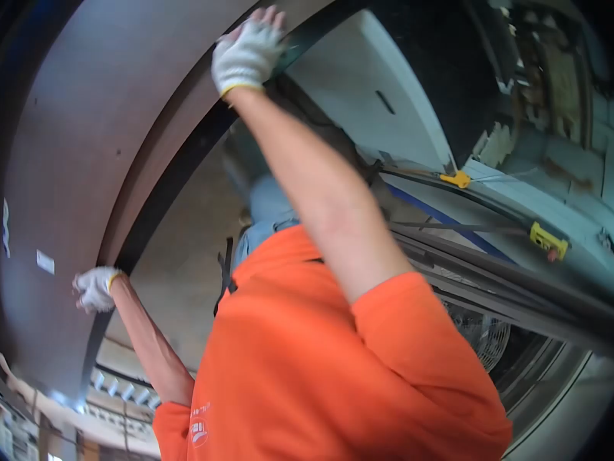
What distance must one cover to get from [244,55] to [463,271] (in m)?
0.942

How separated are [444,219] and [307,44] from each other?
114.6 cm

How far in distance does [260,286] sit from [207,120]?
0.303 metres

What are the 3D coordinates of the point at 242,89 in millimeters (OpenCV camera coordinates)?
(-91, -208, 295)

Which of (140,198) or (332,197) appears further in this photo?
(140,198)

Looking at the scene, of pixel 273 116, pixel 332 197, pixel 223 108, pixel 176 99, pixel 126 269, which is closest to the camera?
pixel 332 197

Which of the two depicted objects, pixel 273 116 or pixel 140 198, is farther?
pixel 140 198

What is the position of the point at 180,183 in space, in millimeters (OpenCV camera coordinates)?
(-232, -87, 386)

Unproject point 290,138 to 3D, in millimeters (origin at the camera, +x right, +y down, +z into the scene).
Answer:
(-17, -105, 255)

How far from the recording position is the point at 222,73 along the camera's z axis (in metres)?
0.287

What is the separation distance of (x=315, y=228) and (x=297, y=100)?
1.131 m

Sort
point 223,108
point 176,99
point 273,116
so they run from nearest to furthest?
1. point 273,116
2. point 176,99
3. point 223,108

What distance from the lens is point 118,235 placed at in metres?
0.354

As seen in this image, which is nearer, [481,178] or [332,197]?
[332,197]

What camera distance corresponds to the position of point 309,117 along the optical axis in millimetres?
1129

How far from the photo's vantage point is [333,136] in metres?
1.186

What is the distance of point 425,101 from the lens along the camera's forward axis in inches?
20.19

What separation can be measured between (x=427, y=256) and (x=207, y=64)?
939 millimetres

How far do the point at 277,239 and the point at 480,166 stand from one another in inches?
28.01

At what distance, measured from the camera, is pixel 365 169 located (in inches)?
55.30

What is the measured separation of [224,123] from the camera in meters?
0.371

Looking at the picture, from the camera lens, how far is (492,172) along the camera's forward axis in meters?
0.576

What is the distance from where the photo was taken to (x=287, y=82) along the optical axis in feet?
3.674
